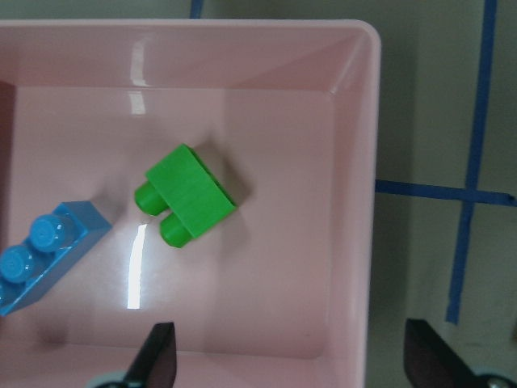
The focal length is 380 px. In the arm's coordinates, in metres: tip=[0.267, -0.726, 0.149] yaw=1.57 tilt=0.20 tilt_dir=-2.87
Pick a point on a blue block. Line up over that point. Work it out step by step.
Blue block: at (61, 236)
Going straight down, the gripper lands at: (285, 278)
Error right in the picture ≈ -0.154 m
Error up in the picture ≈ 0.039 m
Picture right, in the arm's axes = (cos(yaw), sin(yaw)) = (cos(1.57), sin(1.57)) = (0.001, 1.000)
Picture up, in the arm's axes = (-sin(yaw), cos(yaw)) = (-1.000, 0.001)
Move = error right × picture right + error up × picture up = -0.154 × (0.001, 1.000) + 0.039 × (-1.000, 0.001) = (-0.039, -0.154) m
Goal = tip + move = (0.267, -0.726) + (-0.039, -0.154) = (0.228, -0.880) m
Length of the move = √((-0.039)² + (-0.154)²) = 0.159 m
Lined up before moving (within 0.02 m)? 0.159 ≥ 0.02, so no
